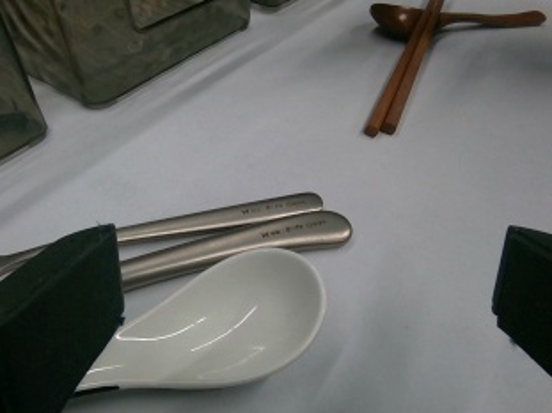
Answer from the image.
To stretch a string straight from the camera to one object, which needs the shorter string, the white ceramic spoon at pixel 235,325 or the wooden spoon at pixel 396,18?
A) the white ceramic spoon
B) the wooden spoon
A

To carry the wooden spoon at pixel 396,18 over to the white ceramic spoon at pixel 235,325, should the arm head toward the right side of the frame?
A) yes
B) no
B

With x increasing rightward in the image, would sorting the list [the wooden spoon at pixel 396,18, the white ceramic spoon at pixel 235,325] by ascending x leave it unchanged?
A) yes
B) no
B

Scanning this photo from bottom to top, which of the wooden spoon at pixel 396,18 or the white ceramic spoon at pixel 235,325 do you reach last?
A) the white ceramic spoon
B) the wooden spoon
B

